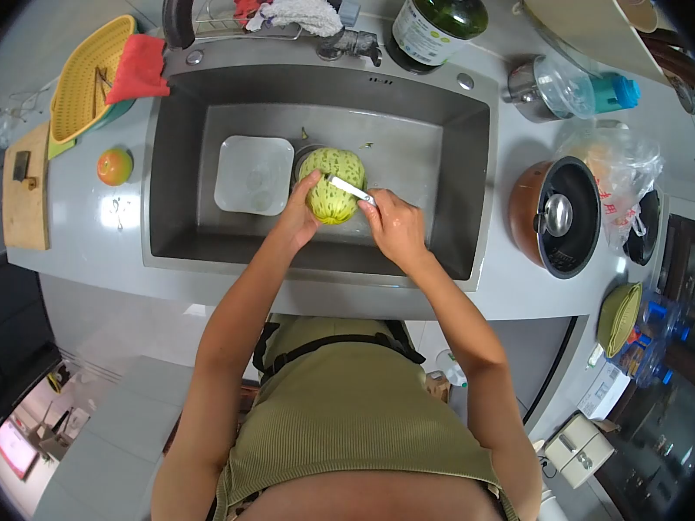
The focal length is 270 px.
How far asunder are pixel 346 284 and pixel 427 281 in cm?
13.7

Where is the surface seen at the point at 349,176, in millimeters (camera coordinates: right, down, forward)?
(3, -125, 386)

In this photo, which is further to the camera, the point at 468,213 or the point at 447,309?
the point at 468,213

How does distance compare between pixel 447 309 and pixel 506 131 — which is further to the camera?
pixel 506 131

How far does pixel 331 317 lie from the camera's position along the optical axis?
45.6cm

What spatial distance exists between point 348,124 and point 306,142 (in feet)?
0.369

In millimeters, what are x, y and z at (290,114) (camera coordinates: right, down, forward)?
(-133, -348, 558)

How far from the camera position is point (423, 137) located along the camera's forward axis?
0.599 metres

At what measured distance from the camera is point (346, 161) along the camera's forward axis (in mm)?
391

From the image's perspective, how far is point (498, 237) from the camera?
18.16 inches

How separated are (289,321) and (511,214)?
0.473 metres

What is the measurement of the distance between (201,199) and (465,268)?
24.37 inches

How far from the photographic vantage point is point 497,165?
0.433 metres

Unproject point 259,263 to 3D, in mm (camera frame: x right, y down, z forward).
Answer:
(-124, 5, 363)

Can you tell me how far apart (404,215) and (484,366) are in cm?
24.1

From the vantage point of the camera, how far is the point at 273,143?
0.549 meters

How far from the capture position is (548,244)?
0.458 metres

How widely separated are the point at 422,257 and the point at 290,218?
0.201m

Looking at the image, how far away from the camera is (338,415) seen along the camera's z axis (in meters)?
0.213

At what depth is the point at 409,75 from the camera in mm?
380
